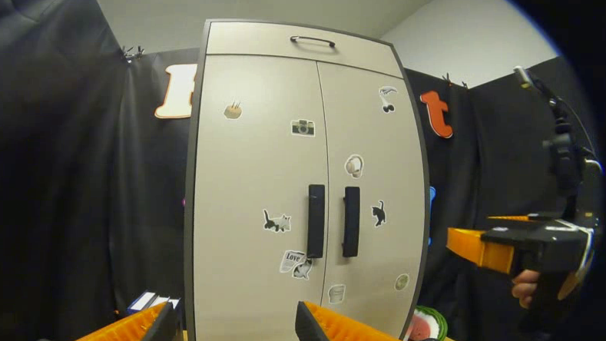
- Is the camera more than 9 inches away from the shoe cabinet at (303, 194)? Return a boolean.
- True
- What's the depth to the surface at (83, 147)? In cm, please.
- 51.4 centimetres
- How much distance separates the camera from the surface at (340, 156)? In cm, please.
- 47.6 centimetres
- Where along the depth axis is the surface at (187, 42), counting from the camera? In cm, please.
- 91.2 centimetres
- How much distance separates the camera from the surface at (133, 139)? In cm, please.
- 75.4 centimetres
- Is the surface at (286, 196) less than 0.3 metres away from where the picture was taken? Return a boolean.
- False
